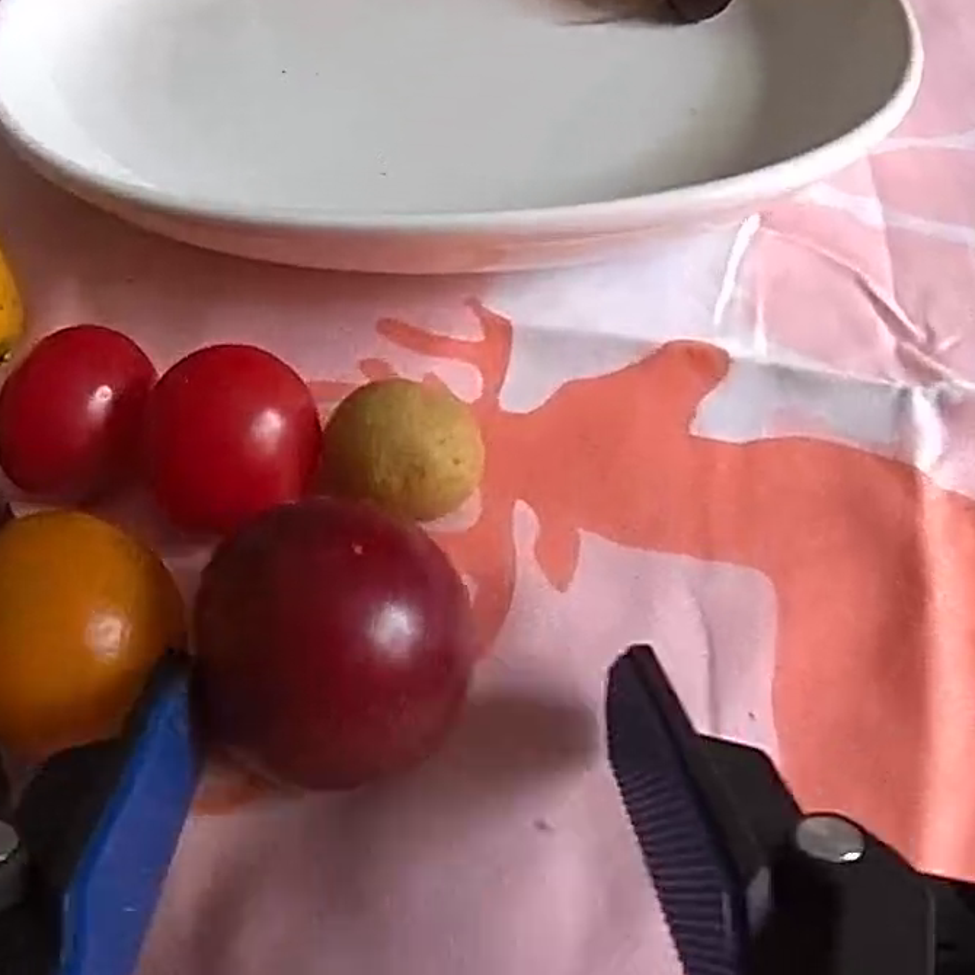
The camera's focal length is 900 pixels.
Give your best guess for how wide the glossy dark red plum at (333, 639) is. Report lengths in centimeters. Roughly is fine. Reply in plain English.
The real width of the glossy dark red plum at (333, 639) is roughly 4 centimeters.

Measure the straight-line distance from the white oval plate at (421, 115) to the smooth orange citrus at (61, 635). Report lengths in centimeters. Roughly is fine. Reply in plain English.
Straight-line distance, the white oval plate at (421, 115) to the smooth orange citrus at (61, 635): 16 centimeters.

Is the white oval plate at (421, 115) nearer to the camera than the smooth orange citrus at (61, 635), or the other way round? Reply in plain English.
Measured from the camera, the closer of the smooth orange citrus at (61, 635) and the white oval plate at (421, 115) is the smooth orange citrus.

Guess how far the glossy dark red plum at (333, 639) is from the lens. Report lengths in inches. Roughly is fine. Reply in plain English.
The glossy dark red plum at (333, 639) is at a depth of 4 inches.

